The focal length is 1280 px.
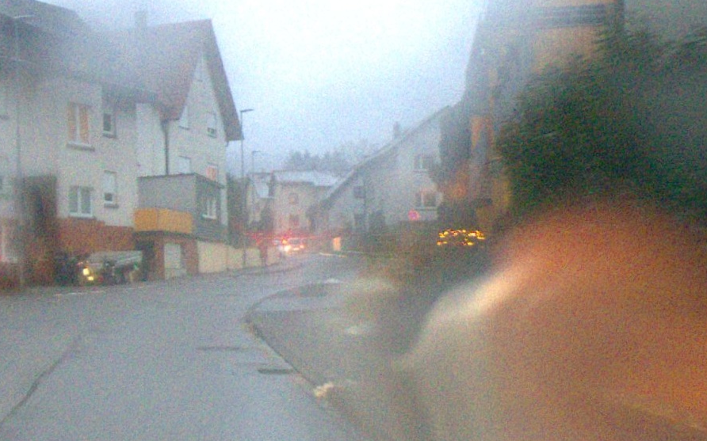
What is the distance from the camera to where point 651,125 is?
10.9m

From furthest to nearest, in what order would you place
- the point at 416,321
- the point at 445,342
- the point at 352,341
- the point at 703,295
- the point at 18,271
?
the point at 18,271, the point at 416,321, the point at 352,341, the point at 445,342, the point at 703,295

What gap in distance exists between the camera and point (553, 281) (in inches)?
543

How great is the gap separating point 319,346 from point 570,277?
6429 millimetres

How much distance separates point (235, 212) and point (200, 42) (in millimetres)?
10517

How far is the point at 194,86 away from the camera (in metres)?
70.3

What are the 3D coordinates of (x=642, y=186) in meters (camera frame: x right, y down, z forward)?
(2.36, -0.26, 10.69)

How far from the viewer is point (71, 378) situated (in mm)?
15067

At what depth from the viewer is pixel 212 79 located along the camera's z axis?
237 ft

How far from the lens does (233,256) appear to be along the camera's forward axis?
6437 centimetres

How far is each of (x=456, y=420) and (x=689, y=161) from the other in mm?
2700

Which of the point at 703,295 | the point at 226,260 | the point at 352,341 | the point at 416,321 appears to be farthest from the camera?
the point at 226,260

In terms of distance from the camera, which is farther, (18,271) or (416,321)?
(18,271)

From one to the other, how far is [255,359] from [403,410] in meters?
6.62

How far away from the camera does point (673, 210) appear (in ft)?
34.8

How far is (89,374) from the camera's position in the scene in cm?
1517

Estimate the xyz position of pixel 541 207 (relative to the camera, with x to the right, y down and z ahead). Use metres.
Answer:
(1.92, -0.13, 13.24)

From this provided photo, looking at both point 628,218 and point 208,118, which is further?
point 208,118

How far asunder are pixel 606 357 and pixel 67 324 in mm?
15547

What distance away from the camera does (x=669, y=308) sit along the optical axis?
11.5 metres

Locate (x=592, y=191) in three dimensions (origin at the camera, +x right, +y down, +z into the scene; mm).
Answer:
(2253, -264, 12309)

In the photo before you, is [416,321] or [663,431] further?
[416,321]

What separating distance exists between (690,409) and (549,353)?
353 cm
